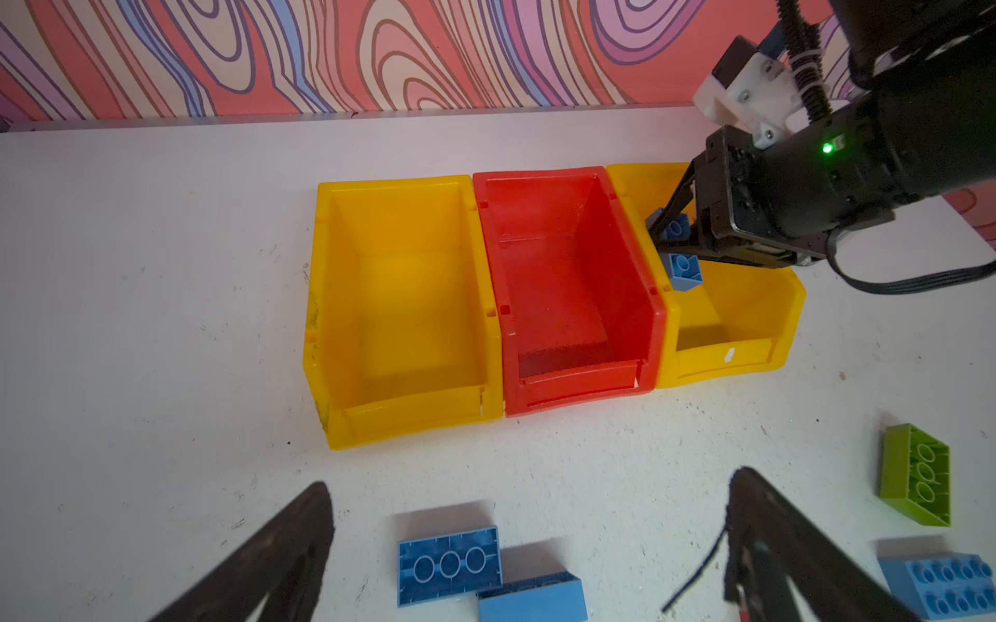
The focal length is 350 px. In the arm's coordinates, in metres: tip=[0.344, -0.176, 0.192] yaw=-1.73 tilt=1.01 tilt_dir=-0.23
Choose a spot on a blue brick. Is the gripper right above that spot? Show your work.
Blue brick: pixel (451, 564)
Spot straight below the gripper: (468, 521)
Gap right in the image ~ -0.010 m
Gap up in the image ~ -0.023 m
Image right, in the arm's axes = (cos(yaw), sin(yaw)) = (cos(-1.73), sin(-1.73)) = (-0.159, -0.987)
Image up, in the arm's axes = (-sin(yaw), cos(yaw)) = (0.987, -0.159)
Move = gap right * image right + gap up * image up = -0.010 * (-0.159, -0.987) + (-0.023) * (0.987, -0.159) = (-0.021, 0.014) m
New position = tip + move = (0.344, -0.176) + (-0.021, 0.014) = (0.323, -0.162) m
Distance to move = sqrt((-0.021)**2 + 0.014**2) = 0.025 m
Lined up (within 0.02 m)? 0.025 >= 0.02, so no
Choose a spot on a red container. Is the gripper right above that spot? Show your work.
Red container: pixel (576, 292)
Spot straight below the gripper: (468, 521)
Gap right in the image ~ 0.097 m
Gap up in the image ~ 0.179 m
Image right, in the arm's axes = (cos(yaw), sin(yaw)) = (cos(-1.73), sin(-1.73)) = (-0.159, -0.987)
Image up, in the arm's axes = (-sin(yaw), cos(yaw)) = (0.987, -0.159)
Move = gap right * image right + gap up * image up = 0.097 * (-0.159, -0.987) + 0.179 * (0.987, -0.159) = (0.161, -0.124) m
New position = tip + move = (0.344, -0.176) + (0.161, -0.124) = (0.505, -0.300) m
Distance to move = sqrt(0.161**2 + (-0.124)**2) = 0.203 m
Lined up (within 0.02 m)? 0.203 >= 0.02, so no
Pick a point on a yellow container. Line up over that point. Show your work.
Yellow container: pixel (402, 333)
Spot straight below the gripper: (468, 521)
Gap right in the image ~ -0.062 m
Gap up in the image ~ 0.132 m
Image right, in the arm's axes = (cos(yaw), sin(yaw)) = (cos(-1.73), sin(-1.73)) = (-0.159, -0.987)
Image up, in the arm's axes = (-sin(yaw), cos(yaw)) = (0.987, -0.159)
Move = gap right * image right + gap up * image up = -0.062 * (-0.159, -0.987) + 0.132 * (0.987, -0.159) = (0.140, 0.040) m
New position = tip + move = (0.344, -0.176) + (0.140, 0.040) = (0.484, -0.136) m
Distance to move = sqrt(0.140**2 + 0.040**2) = 0.146 m
Lined up before moving (within 0.02 m)? 0.146 >= 0.02, so no
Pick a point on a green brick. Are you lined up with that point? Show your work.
Green brick: pixel (908, 454)
Spot straight below the gripper: (468, 521)
Gap right in the image ~ 0.349 m
Gap up in the image ~ 0.040 m
Image right, in the arm's axes = (cos(yaw), sin(yaw)) = (cos(-1.73), sin(-1.73)) = (-0.159, -0.987)
Image up, in the arm's axes = (-sin(yaw), cos(yaw)) = (0.987, -0.159)
Move = gap right * image right + gap up * image up = 0.349 * (-0.159, -0.987) + 0.040 * (0.987, -0.159) = (-0.016, -0.351) m
New position = tip + move = (0.344, -0.176) + (-0.016, -0.351) = (0.328, -0.527) m
Distance to move = sqrt((-0.016)**2 + (-0.351)**2) = 0.351 m
Lined up (within 0.02 m)? 0.351 >= 0.02, so no
